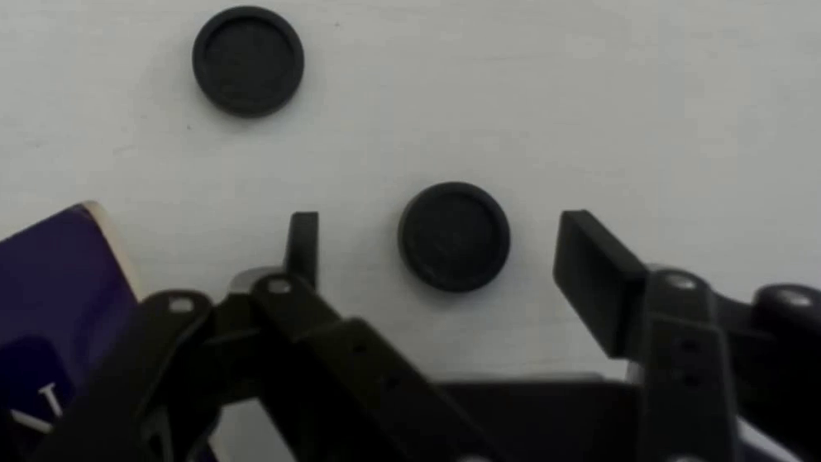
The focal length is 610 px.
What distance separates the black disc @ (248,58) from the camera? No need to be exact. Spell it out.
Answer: Seventeen centimetres
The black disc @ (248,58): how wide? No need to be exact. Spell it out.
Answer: Three centimetres
